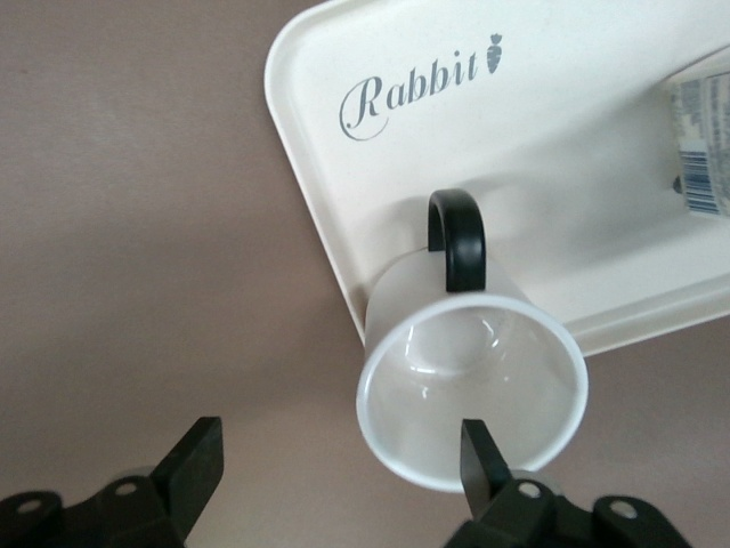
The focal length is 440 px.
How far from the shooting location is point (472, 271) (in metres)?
0.175

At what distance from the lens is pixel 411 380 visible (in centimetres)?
26.8

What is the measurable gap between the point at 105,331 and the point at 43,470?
0.417 ft

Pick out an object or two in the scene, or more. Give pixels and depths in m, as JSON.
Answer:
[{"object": "white cup", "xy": [475, 388], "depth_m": 0.260}, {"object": "black handle", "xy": [456, 240], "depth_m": 0.173}, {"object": "cream tray", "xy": [570, 137], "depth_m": 0.227}]

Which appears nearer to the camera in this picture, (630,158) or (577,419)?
(577,419)

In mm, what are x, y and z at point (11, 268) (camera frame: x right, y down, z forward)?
(-207, -6, 254)

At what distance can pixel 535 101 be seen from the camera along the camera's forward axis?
0.726ft

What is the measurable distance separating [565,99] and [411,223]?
0.099m

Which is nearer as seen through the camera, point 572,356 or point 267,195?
point 572,356

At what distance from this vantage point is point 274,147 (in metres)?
0.231

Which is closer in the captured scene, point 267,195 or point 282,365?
point 267,195

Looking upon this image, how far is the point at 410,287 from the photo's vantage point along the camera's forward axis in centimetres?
20.2

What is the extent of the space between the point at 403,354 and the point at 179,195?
0.157m

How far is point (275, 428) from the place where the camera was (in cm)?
29.4

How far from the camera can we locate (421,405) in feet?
0.795

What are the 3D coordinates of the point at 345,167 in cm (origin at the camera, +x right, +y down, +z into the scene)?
(-1.2, -5.8, 23.2)

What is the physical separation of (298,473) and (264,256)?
0.159 meters

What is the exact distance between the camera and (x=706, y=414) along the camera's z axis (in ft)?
0.950
